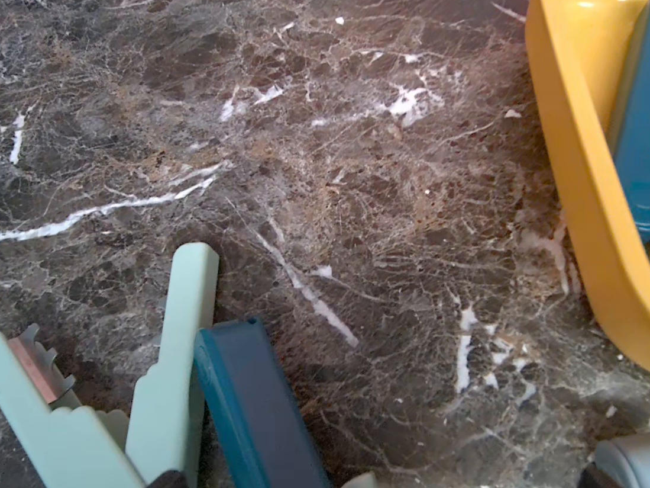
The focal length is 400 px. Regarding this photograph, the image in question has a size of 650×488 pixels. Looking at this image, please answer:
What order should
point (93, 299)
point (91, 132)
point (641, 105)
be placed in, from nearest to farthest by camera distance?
point (641, 105), point (93, 299), point (91, 132)

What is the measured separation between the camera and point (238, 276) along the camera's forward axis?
9.02 inches

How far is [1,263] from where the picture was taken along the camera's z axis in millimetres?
269

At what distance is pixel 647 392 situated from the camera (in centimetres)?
15.9

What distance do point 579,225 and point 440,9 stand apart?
0.186 metres

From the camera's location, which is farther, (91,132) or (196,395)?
(91,132)

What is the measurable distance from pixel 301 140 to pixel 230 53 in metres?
0.091

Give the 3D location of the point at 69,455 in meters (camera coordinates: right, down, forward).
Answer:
(-0.107, 0.086, 0.184)

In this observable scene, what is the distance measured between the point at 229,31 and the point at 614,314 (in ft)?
0.966

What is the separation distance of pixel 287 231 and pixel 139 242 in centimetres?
8.9

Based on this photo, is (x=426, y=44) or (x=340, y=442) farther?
(x=426, y=44)

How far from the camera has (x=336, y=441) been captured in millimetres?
184

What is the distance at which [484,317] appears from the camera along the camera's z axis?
18.9cm

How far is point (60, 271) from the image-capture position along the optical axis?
25.7 cm

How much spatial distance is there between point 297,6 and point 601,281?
0.869 feet

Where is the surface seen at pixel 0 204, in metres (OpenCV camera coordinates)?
(-0.203, -0.022, 0.287)

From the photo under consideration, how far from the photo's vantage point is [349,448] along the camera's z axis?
0.182 meters

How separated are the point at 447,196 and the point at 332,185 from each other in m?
0.067

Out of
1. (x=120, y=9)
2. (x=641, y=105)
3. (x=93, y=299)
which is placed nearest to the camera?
(x=641, y=105)

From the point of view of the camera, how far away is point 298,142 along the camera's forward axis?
255mm

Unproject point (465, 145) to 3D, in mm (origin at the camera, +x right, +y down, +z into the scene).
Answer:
(84, -53, 227)

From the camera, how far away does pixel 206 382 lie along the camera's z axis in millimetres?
182

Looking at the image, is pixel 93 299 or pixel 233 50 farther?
pixel 233 50
